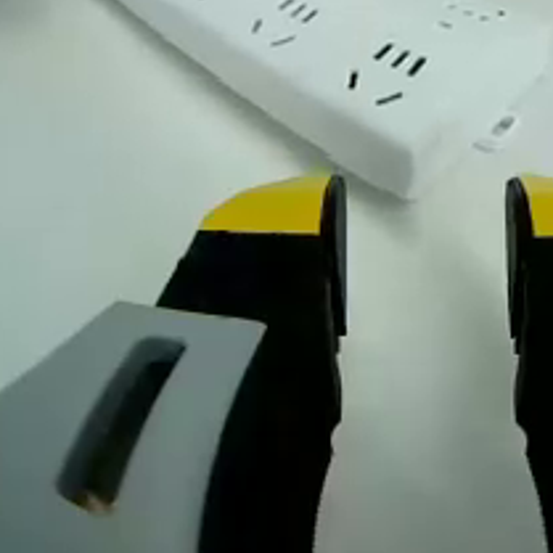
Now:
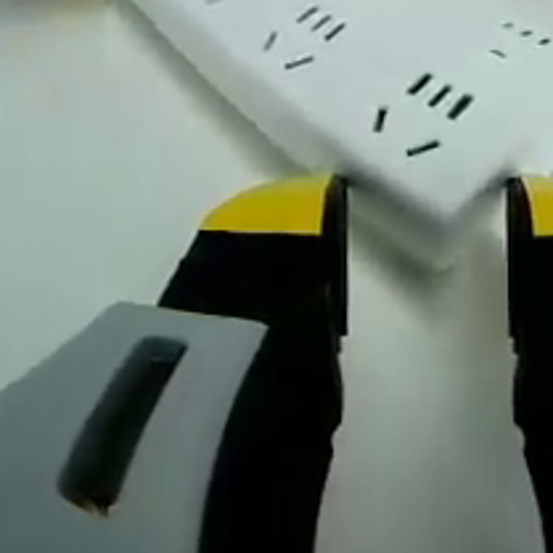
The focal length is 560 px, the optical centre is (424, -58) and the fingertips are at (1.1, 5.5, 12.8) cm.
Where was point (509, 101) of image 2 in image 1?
[456, 62]
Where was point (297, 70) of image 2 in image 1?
[281, 47]
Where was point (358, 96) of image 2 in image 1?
[333, 64]
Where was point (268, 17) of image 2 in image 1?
[253, 7]
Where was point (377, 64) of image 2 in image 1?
[347, 38]
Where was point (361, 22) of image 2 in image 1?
[330, 7]
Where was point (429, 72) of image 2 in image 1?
[391, 42]
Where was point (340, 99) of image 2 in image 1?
[317, 66]
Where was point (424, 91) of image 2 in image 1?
[387, 56]
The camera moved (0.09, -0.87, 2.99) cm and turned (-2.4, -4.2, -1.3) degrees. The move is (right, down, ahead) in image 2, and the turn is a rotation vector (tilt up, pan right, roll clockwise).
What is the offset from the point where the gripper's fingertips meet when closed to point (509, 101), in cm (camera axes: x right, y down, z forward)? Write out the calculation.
Match in image 1: (456, 62)
Lens distortion: small
Without the rotation = (456, 62) rotated by (2.4, 4.2, 1.3) degrees = (495, 40)
Shift in y = 40 − 101 = -61 px
Pixels from centre = 40 − (-58) = 98 px
Depth = (focal length × move down − pixels from centre × move ahead) ÷ shift = (560 × (-0.87) − 98 × 2.99) ÷ (-61) = (-487.2 − 293.02) ÷ (-61) = -780.22 ÷ (-61) = 12.8 cm
Right of the camera ≈ 2.0 cm
Down from the camera ≈ 3.8 cm
From the fingertips = (right, down, depth) − fingertips = (2.0, 3.8, 12.8) − (1.1, 5.5, 12.8) = (0.9, -1.7, 0.0) cm
Between the fingers? maybe
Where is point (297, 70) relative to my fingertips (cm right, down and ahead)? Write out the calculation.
Match in image 1: (281, 47)
Lens distortion: small
Without the rotation = (281, 47) rotated by (2.4, 4.2, 1.3) degrees = (323, 19)
Shift in y = 19 − 70 = -51 px
Pixels from centre = 19 − (-58) = 77 px
Depth = (focal length × move down − pixels from centre × move ahead) ÷ shift = (560 × (-0.87) − 77 × 2.99) ÷ (-51) = (-487.2 − 230.23) ÷ (-51) = -717.43 ÷ (-51) = 14.1 cm
Right of the camera = (x − centre x) × depth ÷ focal length = (297 − 424) × 14.1 ÷ 560 = -3.2 cm
Down from the camera = (y − centre y) × depth ÷ focal length = (70 − (-58)) × 14.1 ÷ 560 = 3.2 cm
From the fingertips = (right, down, depth) − fingertips = (-3.2, 3.2, 14.1) − (1.1, 5.5, 12.8) = (-4.3, -2.3, 1.3) cm
Between the fingers? no
